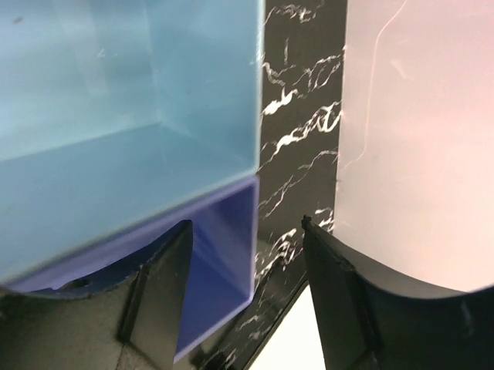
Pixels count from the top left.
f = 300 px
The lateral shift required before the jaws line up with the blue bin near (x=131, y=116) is 5.5 cm to the left.
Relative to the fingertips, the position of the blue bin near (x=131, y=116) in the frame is higher.
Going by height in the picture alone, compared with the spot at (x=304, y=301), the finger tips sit higher.
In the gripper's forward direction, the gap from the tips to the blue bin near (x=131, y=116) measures 3.9 cm.
